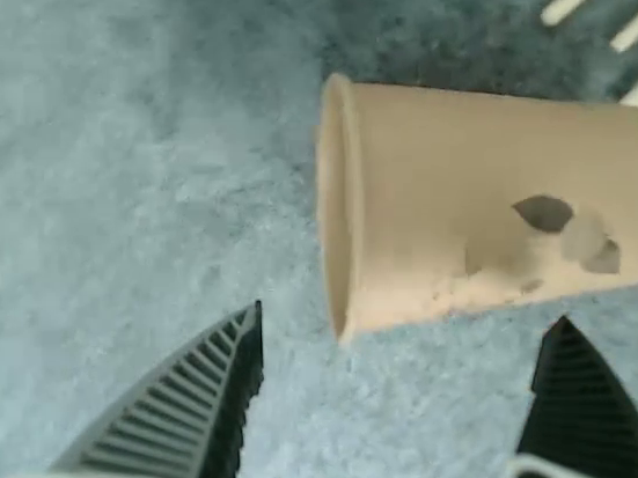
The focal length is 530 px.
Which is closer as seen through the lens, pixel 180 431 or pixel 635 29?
pixel 180 431

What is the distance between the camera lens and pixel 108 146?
17.4 cm

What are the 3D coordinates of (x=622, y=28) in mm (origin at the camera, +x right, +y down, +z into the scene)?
(98, -68, 171)

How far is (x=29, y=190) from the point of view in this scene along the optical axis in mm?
182

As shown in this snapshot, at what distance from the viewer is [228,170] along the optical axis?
0.181 meters

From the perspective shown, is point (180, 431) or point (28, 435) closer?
point (180, 431)

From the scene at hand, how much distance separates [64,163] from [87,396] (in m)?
0.104

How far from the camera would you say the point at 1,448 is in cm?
23.5

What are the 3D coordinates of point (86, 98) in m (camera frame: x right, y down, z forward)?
(-0.074, -0.045, 0.167)

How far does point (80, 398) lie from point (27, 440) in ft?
0.121

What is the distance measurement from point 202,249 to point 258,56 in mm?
72

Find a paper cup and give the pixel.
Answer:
[493, 213]

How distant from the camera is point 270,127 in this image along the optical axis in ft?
0.575

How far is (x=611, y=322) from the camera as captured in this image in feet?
0.731

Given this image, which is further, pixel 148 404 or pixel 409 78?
pixel 409 78

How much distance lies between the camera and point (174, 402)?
92 mm

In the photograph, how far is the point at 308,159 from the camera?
0.182 m

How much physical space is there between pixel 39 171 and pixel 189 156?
0.170 ft
